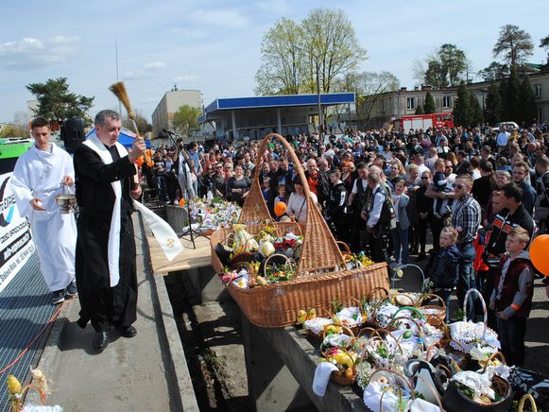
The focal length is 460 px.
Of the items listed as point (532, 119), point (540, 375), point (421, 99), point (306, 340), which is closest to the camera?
point (540, 375)

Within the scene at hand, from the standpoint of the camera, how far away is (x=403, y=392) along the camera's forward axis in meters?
2.49

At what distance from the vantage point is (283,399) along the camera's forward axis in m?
5.15

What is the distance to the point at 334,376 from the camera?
9.49 feet

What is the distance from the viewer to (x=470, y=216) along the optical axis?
5584mm

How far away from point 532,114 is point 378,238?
177 feet

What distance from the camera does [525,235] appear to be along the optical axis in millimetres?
4004

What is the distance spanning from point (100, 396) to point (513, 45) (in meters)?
71.5

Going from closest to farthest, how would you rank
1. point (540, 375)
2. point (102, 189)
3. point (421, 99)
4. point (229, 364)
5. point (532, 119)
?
point (540, 375), point (102, 189), point (229, 364), point (532, 119), point (421, 99)

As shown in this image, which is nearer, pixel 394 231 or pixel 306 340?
pixel 306 340

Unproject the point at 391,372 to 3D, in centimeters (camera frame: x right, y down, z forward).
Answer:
(64, 92, 253)

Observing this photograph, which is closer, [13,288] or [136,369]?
[136,369]

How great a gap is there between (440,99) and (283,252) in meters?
68.9

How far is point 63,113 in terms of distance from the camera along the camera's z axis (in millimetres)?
53240

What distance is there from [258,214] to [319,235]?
2477 millimetres

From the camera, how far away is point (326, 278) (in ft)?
12.3

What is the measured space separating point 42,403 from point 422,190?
22.7 feet

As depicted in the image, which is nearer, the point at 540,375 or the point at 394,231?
the point at 540,375

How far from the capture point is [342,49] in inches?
1885

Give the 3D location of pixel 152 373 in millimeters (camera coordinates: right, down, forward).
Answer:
(-1057, 1455, 4012)

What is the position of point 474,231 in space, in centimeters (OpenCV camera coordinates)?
(243, 31, 558)

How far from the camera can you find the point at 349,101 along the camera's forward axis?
4498 cm

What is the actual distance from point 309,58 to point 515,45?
32.5m
